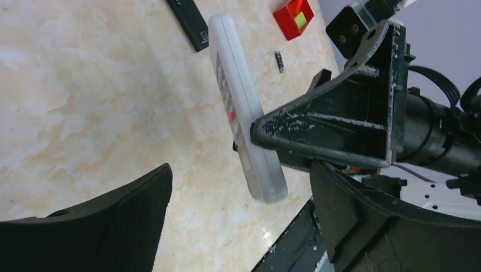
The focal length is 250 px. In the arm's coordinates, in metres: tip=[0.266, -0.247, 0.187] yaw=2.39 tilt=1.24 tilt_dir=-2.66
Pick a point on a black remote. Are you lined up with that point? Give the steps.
Black remote: at (188, 14)
Spot straight below the gripper: (137, 179)
Gap right in the image ≈ 0.037 m
Gap up in the image ≈ 0.221 m
Image right, in the arm's axes = (cos(yaw), sin(yaw)) = (cos(2.39), sin(2.39)) = (-0.731, 0.683)
Image up, in the arm's axes = (-sin(yaw), cos(yaw)) = (-0.683, -0.731)
Move = gap right · image right + gap up · image up = 0.037 · (-0.731, 0.683) + 0.221 · (-0.683, -0.731) = (-0.178, -0.136) m
Goal = tip + move = (0.266, -0.247) + (-0.178, -0.136) = (0.088, -0.383) m
Length of the move = √((-0.178)² + (-0.136)²) = 0.224 m
Lined up (within 0.02 m)? 0.224 ≥ 0.02, so no
